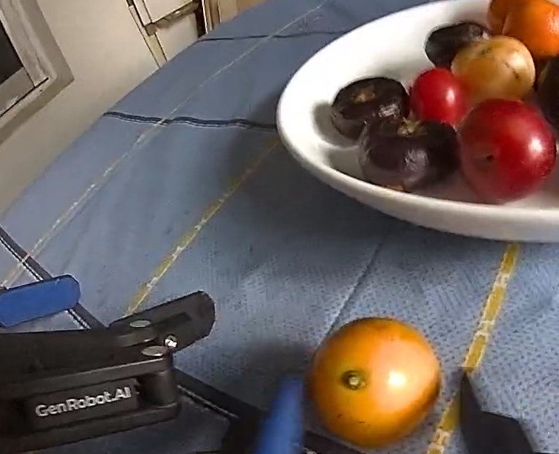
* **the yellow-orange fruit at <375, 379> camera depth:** 0.105 metres
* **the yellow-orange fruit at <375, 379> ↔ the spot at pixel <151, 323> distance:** 0.081 metres
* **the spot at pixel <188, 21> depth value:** 1.433 metres
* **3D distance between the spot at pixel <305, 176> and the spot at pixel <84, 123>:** 1.193 metres
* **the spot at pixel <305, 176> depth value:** 0.241 metres
